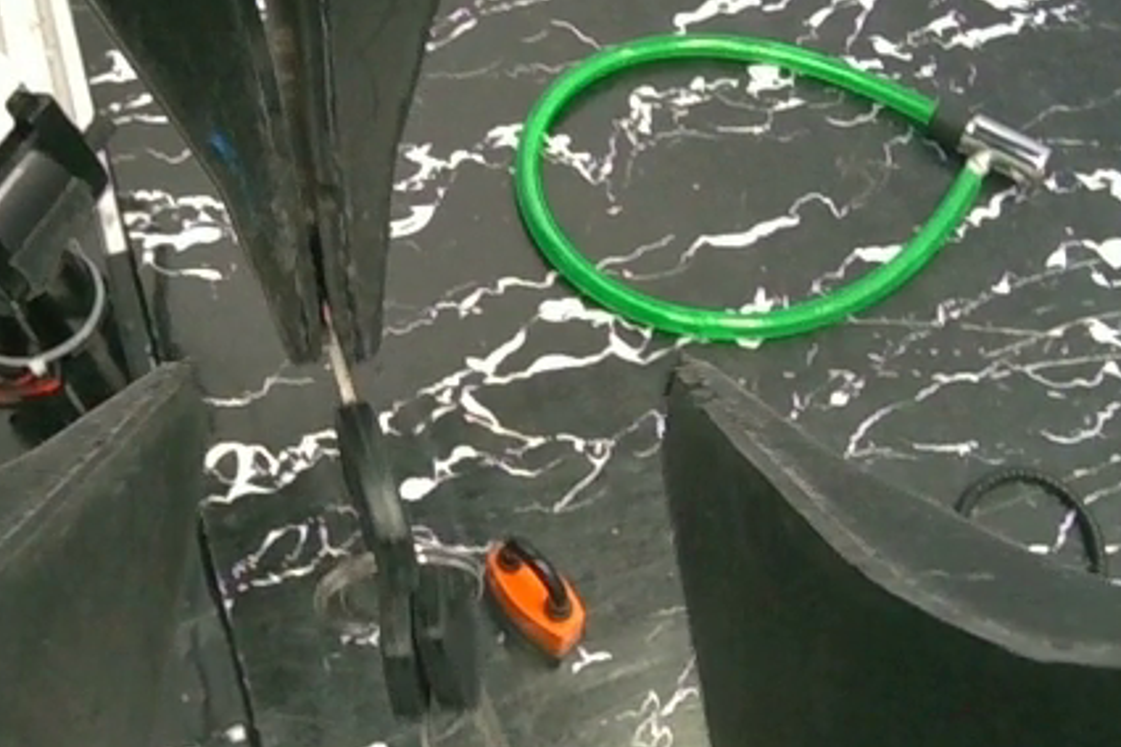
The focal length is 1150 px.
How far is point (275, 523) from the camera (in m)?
0.49
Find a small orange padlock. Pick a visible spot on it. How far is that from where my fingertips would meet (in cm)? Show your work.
Where the fingertips would meet: at (384, 374), depth ~ 14.9 cm
Small orange padlock: at (531, 595), depth ~ 42.8 cm
Forward = object depth - fingertip depth = 42.8 - 14.9 = 27.9 cm
Right of the fingertips ~ 4.0 cm
Down from the fingertips ~ 11.6 cm
Straight-line distance = sqrt(forward**2 + right**2 + down**2) = sqrt(27.9**2 + 4.0**2 + 11.6**2) = 30.5 cm
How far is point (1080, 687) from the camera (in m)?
0.05
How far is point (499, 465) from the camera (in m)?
0.50
